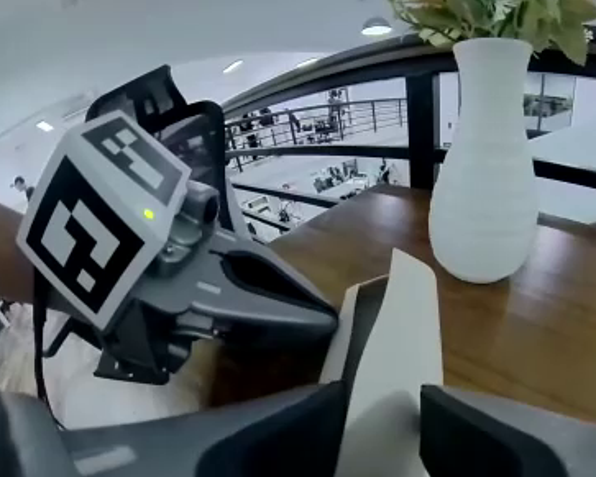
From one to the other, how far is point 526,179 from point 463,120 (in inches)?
2.69

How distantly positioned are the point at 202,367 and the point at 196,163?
0.666 m

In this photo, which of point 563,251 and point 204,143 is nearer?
point 563,251

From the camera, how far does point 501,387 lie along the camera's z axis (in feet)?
0.341

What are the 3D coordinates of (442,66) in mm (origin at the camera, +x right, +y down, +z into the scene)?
(228, -317, 348)

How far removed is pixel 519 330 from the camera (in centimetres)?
13.0

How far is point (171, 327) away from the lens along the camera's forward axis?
0.149 meters

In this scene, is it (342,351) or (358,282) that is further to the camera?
(358,282)

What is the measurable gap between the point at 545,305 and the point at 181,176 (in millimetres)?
294

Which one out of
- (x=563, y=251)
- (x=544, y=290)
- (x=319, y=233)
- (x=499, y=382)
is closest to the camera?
(x=499, y=382)

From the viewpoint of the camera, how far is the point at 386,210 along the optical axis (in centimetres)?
37.8

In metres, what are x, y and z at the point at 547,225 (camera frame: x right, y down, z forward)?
(0.324, -0.028, 0.222)

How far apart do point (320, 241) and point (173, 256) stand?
0.230m

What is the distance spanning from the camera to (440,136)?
0.435 m

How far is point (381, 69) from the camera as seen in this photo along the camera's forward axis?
45.0 centimetres

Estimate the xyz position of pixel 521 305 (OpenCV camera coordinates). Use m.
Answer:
(0.184, 0.055, 0.147)

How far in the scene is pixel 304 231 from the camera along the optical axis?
1.264 ft

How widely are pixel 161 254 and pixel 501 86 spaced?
0.757ft

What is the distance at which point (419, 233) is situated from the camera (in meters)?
0.293

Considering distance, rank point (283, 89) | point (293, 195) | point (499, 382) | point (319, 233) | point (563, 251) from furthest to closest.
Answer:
point (293, 195), point (283, 89), point (319, 233), point (563, 251), point (499, 382)

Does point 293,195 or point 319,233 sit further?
point 293,195

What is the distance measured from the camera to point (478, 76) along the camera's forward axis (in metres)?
0.129

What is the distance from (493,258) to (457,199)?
59 mm
